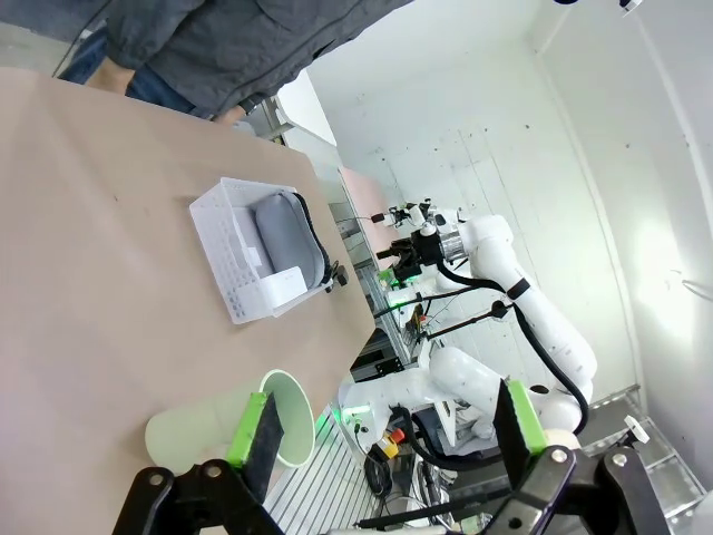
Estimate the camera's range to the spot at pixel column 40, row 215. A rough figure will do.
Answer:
0.31 m.
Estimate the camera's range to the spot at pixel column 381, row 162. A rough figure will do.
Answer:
3.32 m.
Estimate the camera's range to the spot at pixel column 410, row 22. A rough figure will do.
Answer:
2.29 m.
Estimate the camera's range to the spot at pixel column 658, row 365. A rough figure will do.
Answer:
2.57 m.
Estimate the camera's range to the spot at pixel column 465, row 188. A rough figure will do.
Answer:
3.19 m.
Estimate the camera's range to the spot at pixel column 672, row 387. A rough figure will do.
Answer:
2.37 m.
